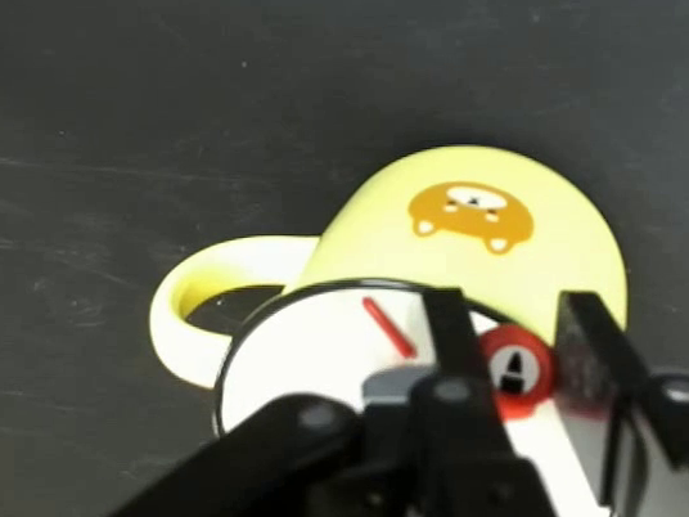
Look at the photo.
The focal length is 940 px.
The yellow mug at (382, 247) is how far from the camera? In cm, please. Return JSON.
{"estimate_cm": 21.1}

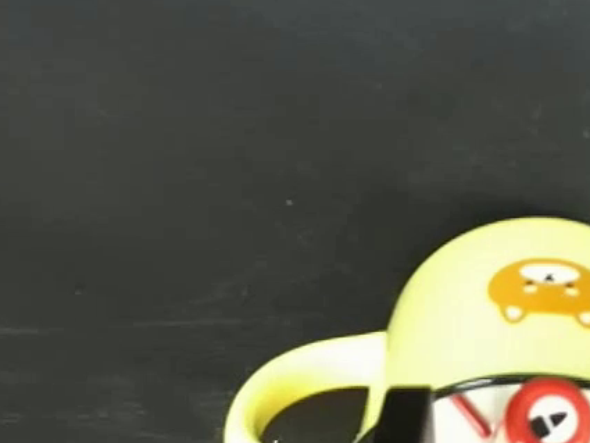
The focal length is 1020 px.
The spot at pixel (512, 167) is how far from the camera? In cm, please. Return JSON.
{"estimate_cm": 27.3}

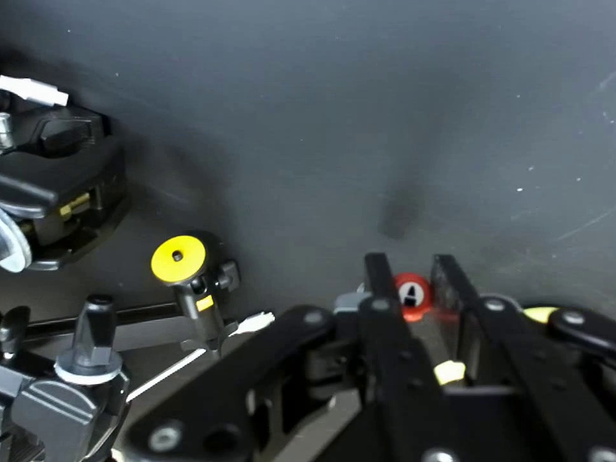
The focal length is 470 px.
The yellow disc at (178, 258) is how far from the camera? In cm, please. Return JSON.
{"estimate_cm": 29.5}

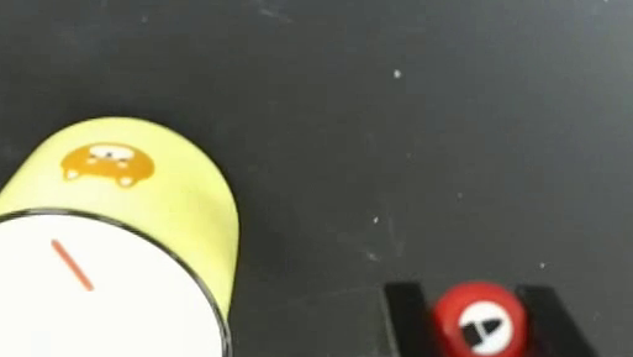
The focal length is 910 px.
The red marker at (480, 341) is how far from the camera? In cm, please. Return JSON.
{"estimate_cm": 15.7}

